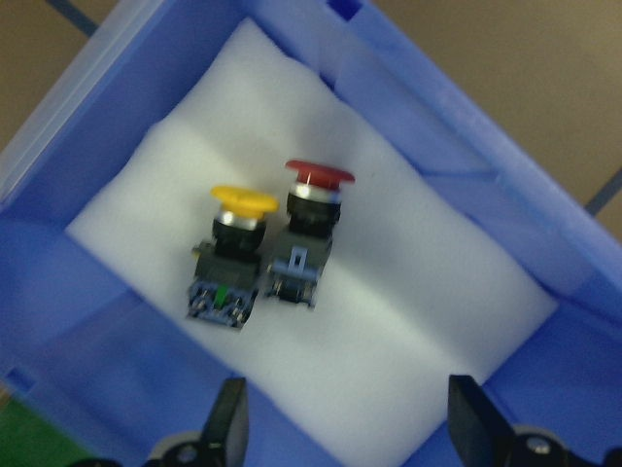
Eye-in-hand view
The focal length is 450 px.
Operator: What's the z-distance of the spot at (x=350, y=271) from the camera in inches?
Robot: about 11.0 inches
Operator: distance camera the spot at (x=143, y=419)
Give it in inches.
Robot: about 8.0 inches
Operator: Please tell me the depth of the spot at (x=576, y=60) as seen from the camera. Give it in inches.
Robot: about 11.1 inches
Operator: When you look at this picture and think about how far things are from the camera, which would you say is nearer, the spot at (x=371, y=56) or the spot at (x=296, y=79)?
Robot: the spot at (x=371, y=56)
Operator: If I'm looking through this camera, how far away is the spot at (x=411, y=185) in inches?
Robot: about 10.7 inches
